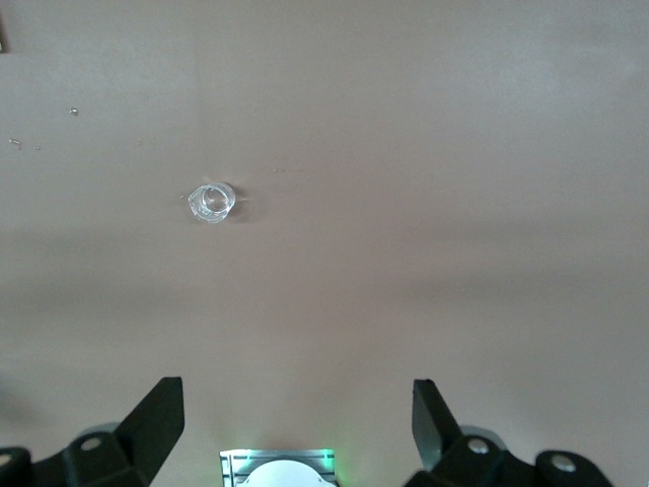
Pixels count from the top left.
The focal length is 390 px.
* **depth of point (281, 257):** 57.7 cm
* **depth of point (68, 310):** 59.6 cm
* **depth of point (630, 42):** 50.3 cm
